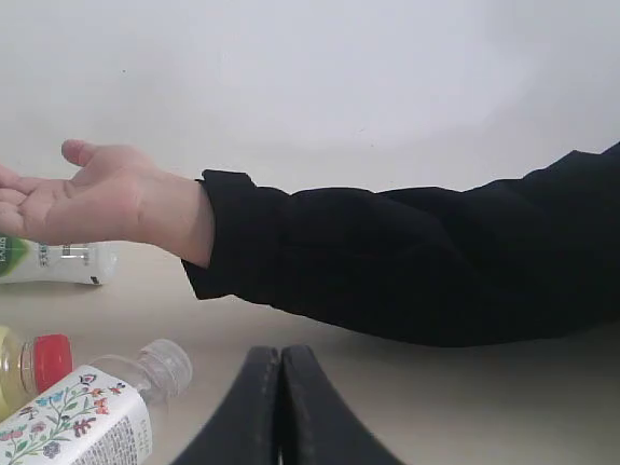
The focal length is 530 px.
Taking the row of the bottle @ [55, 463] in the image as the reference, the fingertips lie above it.
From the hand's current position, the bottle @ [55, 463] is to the left.
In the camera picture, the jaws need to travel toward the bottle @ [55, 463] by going down.
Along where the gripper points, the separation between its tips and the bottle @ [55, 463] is 0.097m.
